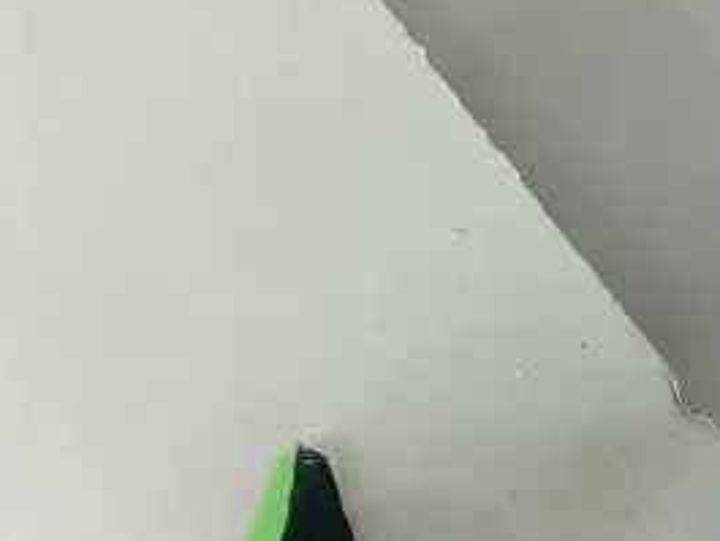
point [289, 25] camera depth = 6 inches
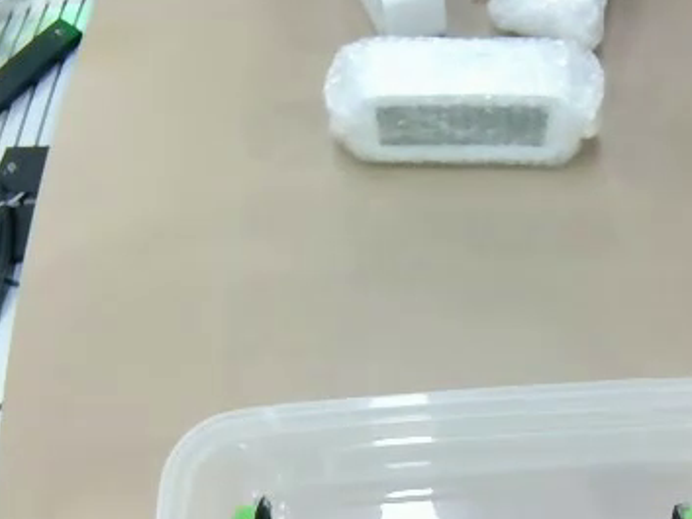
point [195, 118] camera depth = 21 inches
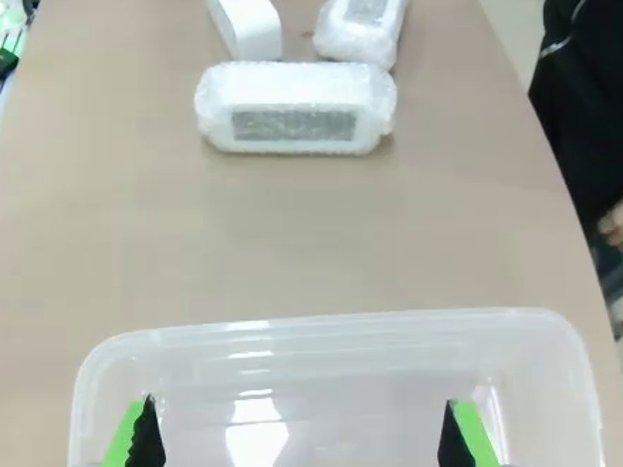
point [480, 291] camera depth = 17 inches
